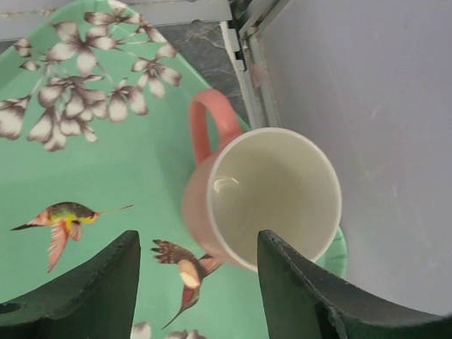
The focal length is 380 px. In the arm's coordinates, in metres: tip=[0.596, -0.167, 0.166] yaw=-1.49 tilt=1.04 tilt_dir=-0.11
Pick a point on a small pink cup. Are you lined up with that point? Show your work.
Small pink cup: at (264, 184)
Spot straight below the gripper: (144, 240)
Offset right in the picture ≈ 0.084 m
Offset up in the picture ≈ 0.040 m
Picture right, in the arm's axes = (cos(yaw), sin(yaw)) = (cos(-1.49), sin(-1.49)) = (0.081, -0.997)
Picture up, in the arm's axes = (-sin(yaw), cos(yaw)) = (0.997, 0.081)
Move = offset right × picture right + offset up × picture up = 0.084 × (0.081, -0.997) + 0.040 × (0.997, 0.081) = (0.047, -0.081) m
New position = tip + move = (0.596, -0.167) + (0.047, -0.081) = (0.643, -0.248) m
Distance to move = √(0.047² + (-0.081)²) = 0.094 m
Lined up (within 0.02 m)? 0.094 ≥ 0.02, so no
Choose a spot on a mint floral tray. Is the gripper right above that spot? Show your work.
Mint floral tray: at (43, 164)
Spot straight below the gripper: (144, 240)
Offset right in the picture ≈ -0.074 m
Offset up in the picture ≈ 0.054 m
Picture right, in the arm's axes = (cos(yaw), sin(yaw)) = (cos(-1.49), sin(-1.49)) = (0.081, -0.997)
Picture up, in the arm's axes = (-sin(yaw), cos(yaw)) = (0.997, 0.081)
Move = offset right × picture right + offset up × picture up = -0.074 × (0.081, -0.997) + 0.054 × (0.997, 0.081) = (0.048, 0.078) m
New position = tip + move = (0.596, -0.167) + (0.048, 0.078) = (0.644, -0.089) m
Distance to move = √(0.048² + 0.078²) = 0.092 m
Lined up (within 0.02 m)? 0.092 ≥ 0.02, so no
